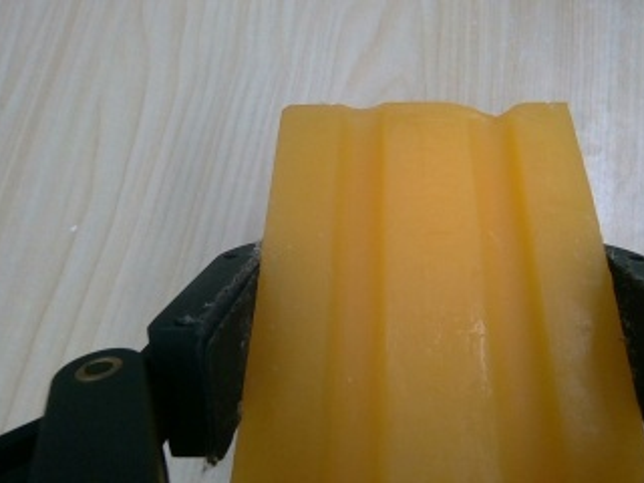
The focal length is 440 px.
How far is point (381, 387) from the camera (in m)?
0.075
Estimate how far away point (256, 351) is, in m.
0.078
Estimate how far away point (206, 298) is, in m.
0.071
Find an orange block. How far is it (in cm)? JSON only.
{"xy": [437, 371], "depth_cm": 7.6}
